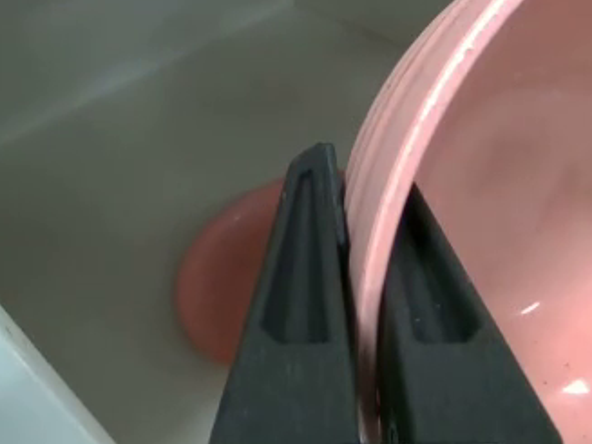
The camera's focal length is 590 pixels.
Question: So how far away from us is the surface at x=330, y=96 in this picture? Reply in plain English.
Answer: The z-distance from the camera to the surface at x=330, y=96 is 56.7 centimeters.

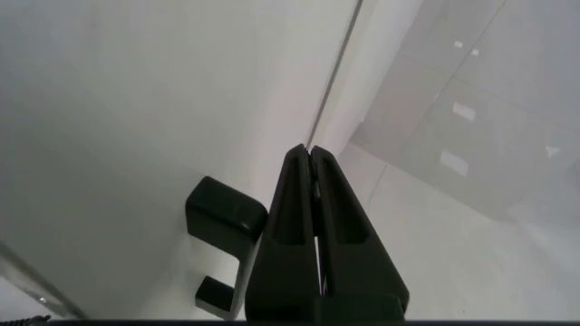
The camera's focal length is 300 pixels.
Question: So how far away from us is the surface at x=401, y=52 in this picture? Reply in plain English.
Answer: The z-distance from the camera to the surface at x=401, y=52 is 88.6 centimeters.

